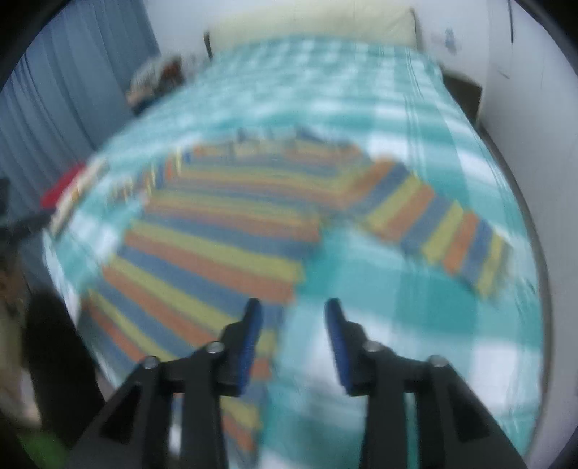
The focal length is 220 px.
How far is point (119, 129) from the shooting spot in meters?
1.397

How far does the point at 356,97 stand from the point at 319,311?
1.875ft

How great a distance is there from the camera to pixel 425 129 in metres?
0.350

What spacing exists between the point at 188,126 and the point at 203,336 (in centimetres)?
70.8

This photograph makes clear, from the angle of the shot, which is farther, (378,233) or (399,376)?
(378,233)

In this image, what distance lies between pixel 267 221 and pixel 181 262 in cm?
13.8

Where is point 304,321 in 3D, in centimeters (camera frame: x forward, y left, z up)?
(21.7, -1.4, -7.6)

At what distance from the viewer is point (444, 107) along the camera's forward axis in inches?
16.71

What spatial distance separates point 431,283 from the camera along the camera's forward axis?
204mm

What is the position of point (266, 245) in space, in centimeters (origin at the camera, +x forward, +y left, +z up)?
(28.1, 3.1, 0.1)

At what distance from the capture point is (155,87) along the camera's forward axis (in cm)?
144.9

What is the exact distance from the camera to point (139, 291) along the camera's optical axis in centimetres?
27.9

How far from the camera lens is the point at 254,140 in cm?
44.1

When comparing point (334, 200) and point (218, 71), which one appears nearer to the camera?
point (334, 200)

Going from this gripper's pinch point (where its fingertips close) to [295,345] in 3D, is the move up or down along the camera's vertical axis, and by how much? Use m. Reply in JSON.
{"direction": "down", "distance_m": 0.060}

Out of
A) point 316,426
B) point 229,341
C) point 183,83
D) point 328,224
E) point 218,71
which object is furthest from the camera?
point 183,83

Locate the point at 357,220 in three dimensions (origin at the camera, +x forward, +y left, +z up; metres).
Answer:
(0.270, -0.084, 0.033)

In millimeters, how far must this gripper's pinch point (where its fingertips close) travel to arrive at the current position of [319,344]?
96

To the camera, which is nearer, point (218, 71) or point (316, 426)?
point (316, 426)

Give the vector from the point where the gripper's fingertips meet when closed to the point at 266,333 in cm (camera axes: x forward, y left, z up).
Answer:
(8.8, 2.6, -5.2)

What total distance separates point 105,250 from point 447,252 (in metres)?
0.603

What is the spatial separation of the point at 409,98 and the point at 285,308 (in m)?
0.650

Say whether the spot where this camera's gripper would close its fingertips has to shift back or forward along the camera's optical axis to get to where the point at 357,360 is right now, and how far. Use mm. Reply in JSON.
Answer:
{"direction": "back", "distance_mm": 53}

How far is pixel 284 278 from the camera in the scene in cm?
25.0

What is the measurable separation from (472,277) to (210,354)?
265 millimetres

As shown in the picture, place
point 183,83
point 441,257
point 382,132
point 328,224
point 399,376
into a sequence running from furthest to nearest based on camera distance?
point 183,83 → point 382,132 → point 328,224 → point 441,257 → point 399,376

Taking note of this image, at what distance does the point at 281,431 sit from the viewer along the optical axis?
0.511 feet
